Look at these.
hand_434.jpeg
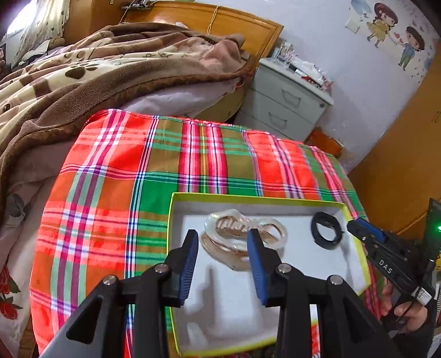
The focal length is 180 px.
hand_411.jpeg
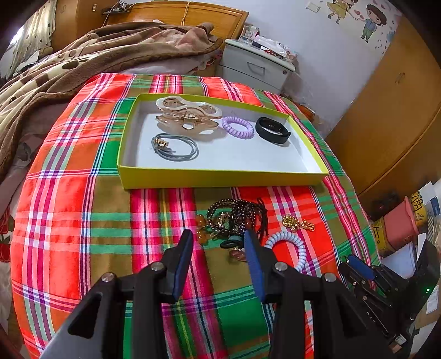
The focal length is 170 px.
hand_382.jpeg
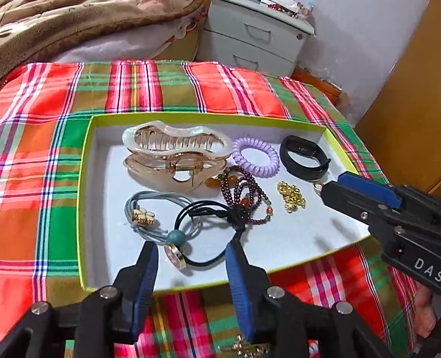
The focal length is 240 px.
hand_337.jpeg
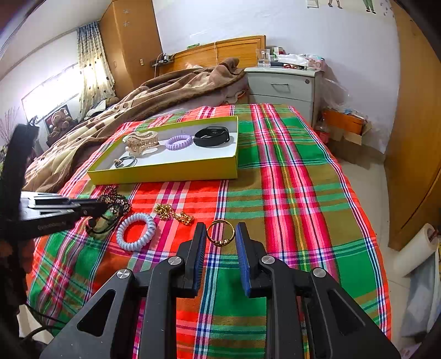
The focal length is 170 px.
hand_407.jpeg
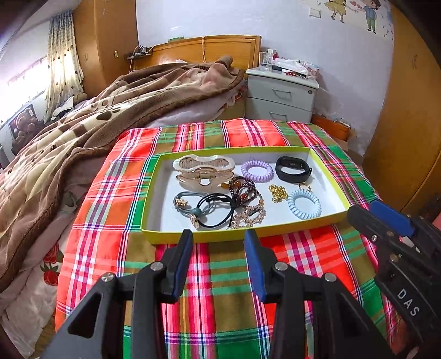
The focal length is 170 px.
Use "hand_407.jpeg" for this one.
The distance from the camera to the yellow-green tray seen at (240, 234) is 18.1 centimeters.
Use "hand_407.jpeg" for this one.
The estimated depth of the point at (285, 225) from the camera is 17.6 centimeters.
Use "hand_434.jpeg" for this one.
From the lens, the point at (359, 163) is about 112.3 centimeters away.
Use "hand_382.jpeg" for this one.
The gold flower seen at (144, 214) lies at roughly 16.0 centimeters from the camera.
